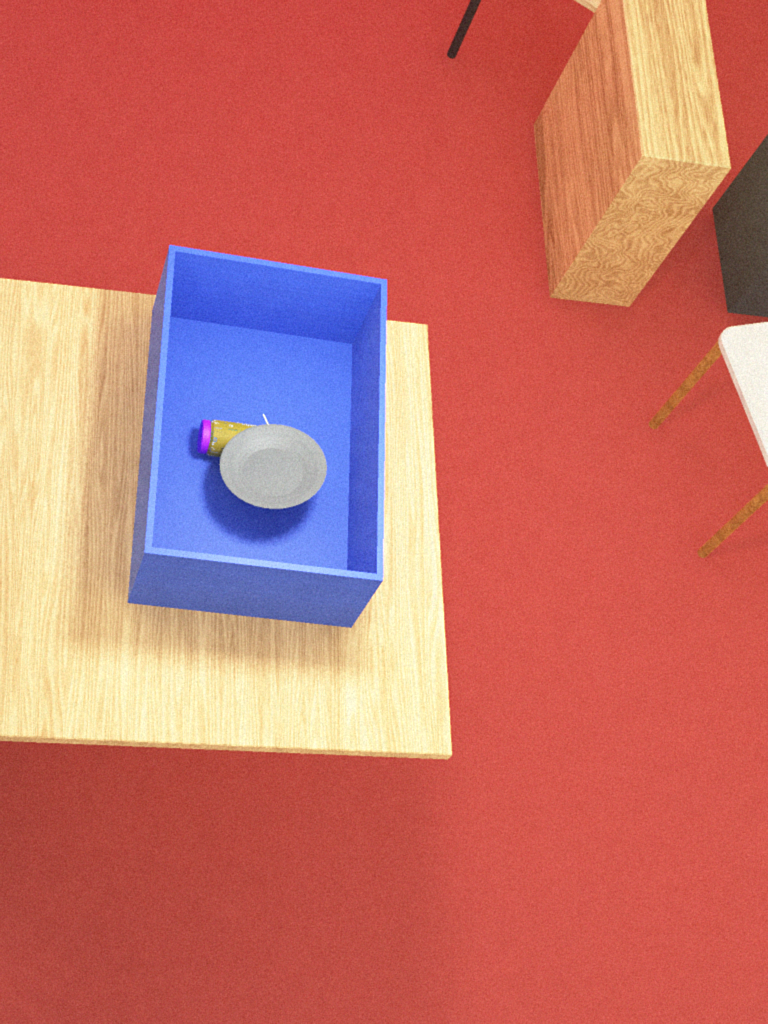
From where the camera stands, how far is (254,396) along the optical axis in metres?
3.144

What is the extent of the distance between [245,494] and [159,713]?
411 millimetres

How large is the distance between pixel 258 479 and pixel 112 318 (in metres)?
0.444

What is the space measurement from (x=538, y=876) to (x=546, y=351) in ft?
4.659

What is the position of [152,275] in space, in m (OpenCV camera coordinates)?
(-0.589, -0.602, 4.271)

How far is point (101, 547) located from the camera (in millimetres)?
2939

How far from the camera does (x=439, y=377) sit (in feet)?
14.331

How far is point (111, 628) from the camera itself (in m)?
2.880

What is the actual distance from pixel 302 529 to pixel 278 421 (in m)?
0.223

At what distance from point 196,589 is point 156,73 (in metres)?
2.168

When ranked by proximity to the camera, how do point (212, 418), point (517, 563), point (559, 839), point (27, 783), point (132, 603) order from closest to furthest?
1. point (132, 603)
2. point (212, 418)
3. point (27, 783)
4. point (559, 839)
5. point (517, 563)

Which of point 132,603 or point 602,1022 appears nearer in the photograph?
point 132,603

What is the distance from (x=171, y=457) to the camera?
304.5 cm

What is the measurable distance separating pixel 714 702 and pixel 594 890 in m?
0.600

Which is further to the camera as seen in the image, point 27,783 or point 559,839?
point 559,839

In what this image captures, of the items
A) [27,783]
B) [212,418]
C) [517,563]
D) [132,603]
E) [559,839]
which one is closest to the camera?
[132,603]

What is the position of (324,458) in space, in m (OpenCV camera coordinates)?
(-0.107, -0.096, 3.004)

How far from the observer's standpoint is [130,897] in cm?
359.7

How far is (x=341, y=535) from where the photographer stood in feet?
10.067

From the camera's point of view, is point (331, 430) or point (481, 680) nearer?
point (331, 430)

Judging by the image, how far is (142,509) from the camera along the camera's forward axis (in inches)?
112.13

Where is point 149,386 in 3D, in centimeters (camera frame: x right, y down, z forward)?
(-42.2, -22.6, 301.8)

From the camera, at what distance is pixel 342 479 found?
311.8cm
